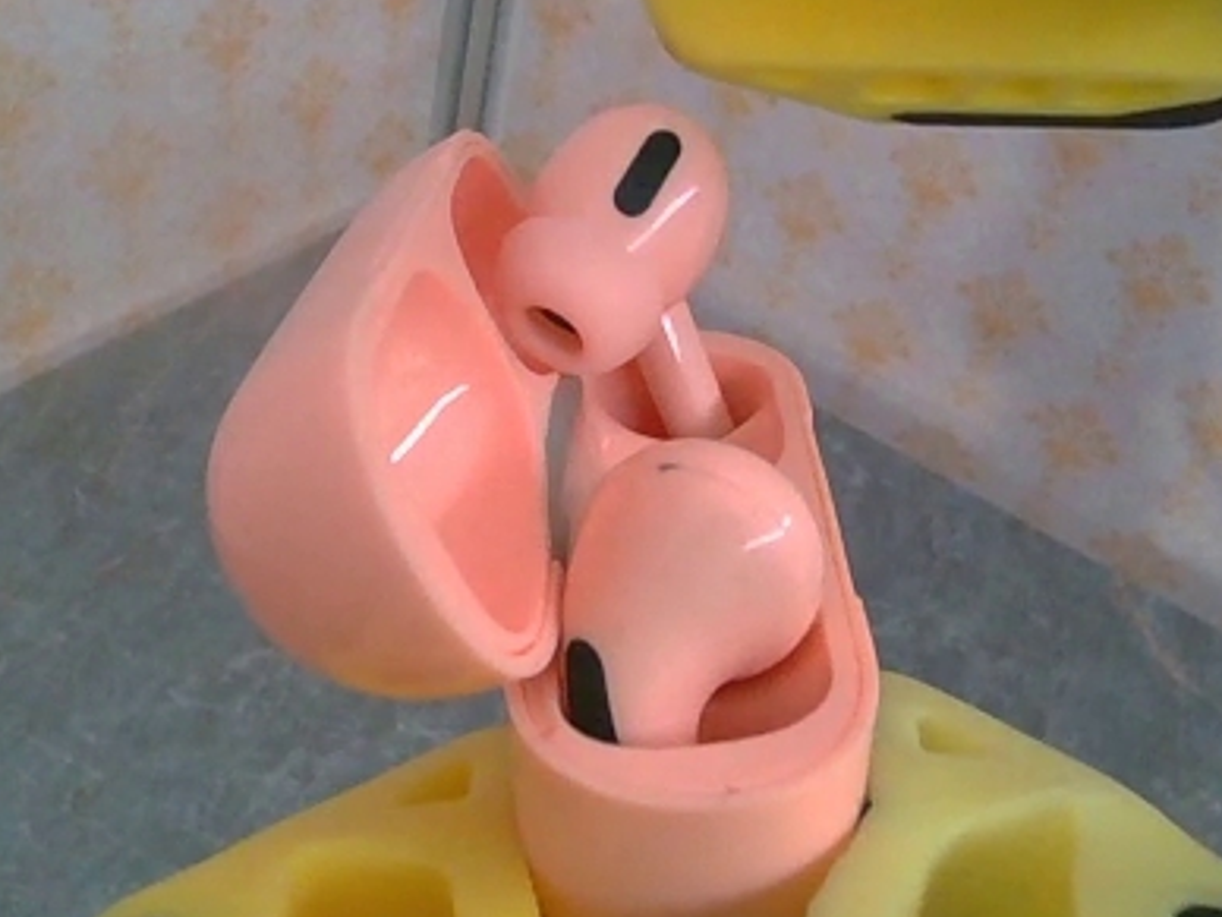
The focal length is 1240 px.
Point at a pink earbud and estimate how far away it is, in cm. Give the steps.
Position in the image: (694, 575)
Opposite edges: (565, 578), (814, 614)
Size in the image = sqrt((814 - 565)^2 + (614 - 578)^2) = 252 px
Physical size: about 1.4 cm
Depth = focal length * physical size / size in the image = 1240 * 1.4 / 252 = 6.9 cm
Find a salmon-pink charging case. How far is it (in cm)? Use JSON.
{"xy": [379, 521], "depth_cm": 5.6}
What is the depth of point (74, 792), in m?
0.490
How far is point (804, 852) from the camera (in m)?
0.066
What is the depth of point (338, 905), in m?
0.070
